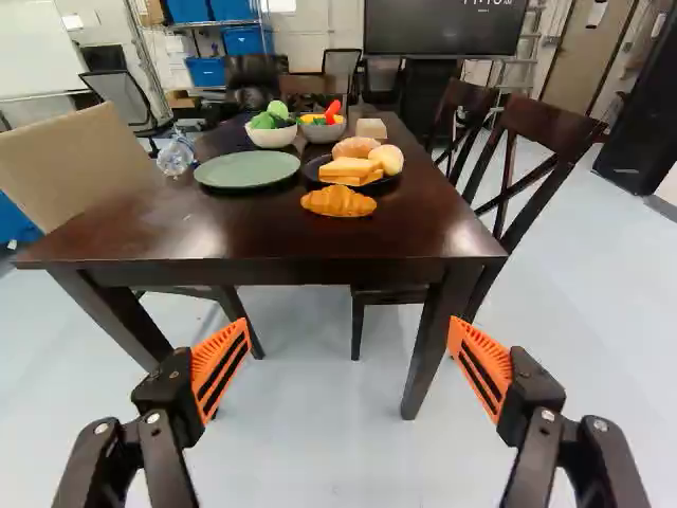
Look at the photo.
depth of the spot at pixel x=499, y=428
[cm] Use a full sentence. The z-distance from the camera to the spot at pixel x=499, y=428 is 12cm.
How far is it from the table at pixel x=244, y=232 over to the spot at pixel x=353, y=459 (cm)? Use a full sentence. The direct distance between the table at pixel x=244, y=232 and the spot at pixel x=353, y=459 works out to 73cm.
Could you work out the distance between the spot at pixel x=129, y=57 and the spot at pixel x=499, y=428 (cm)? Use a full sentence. Measured point to point, the spot at pixel x=129, y=57 and the spot at pixel x=499, y=428 are 539cm apart.
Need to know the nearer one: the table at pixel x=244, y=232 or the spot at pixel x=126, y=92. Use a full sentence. In this photo, of the table at pixel x=244, y=232 and the spot at pixel x=126, y=92, the one closer to the camera is the table at pixel x=244, y=232.
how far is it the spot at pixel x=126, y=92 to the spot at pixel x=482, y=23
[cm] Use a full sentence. The Euclidean distance from the spot at pixel x=126, y=92 to the spot at pixel x=482, y=23 measures 366cm.
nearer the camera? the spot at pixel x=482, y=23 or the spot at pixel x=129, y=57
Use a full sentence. Of the spot at pixel x=482, y=23 and the spot at pixel x=129, y=57, the lower depth value goes to the spot at pixel x=482, y=23.
